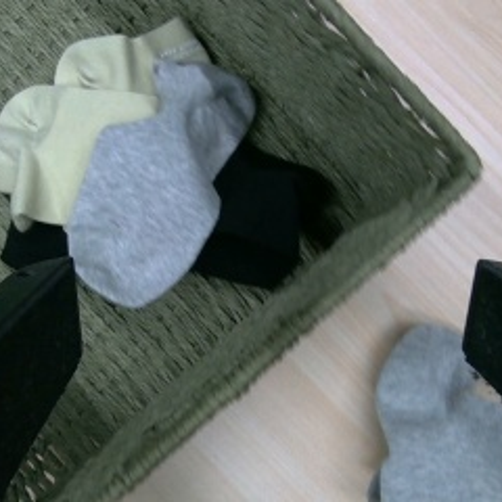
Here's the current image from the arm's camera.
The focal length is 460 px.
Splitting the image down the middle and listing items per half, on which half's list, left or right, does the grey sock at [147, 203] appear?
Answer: left
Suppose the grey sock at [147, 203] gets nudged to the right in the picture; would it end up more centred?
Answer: yes
